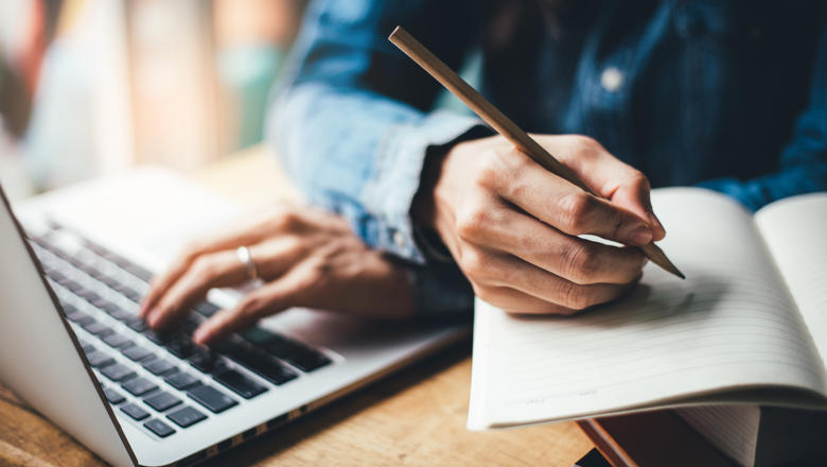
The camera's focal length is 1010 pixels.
The camera is separated from the spot at pixel (287, 270) by 22.1 inches.
The camera is separated from the wooden pencil located at (503, 124) by 17.1 inches.
The camera is separated from the laptop keyboard by 19.9 inches.
